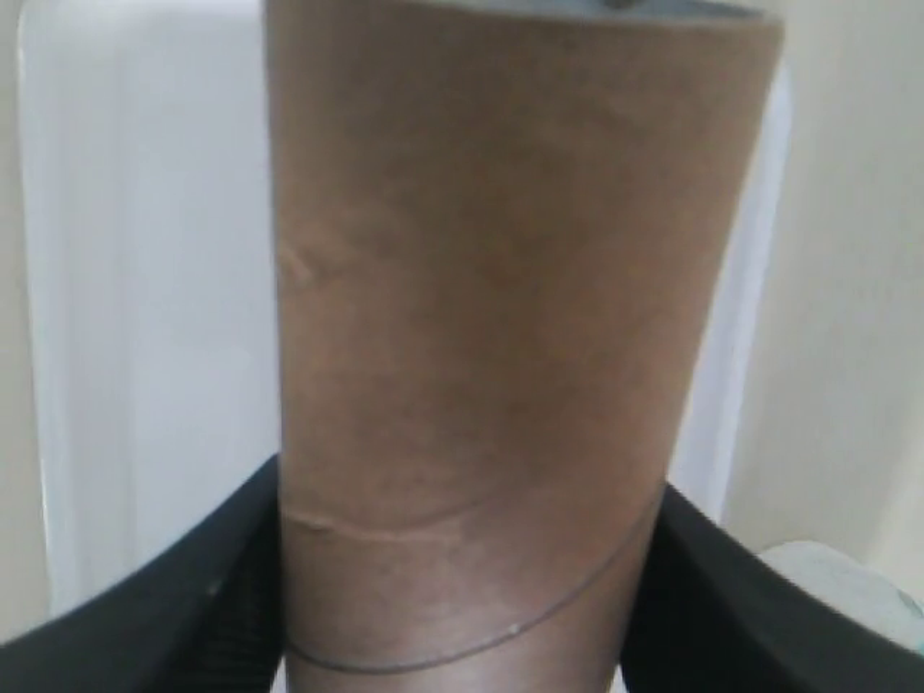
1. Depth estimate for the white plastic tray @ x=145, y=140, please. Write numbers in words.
sixteen centimetres
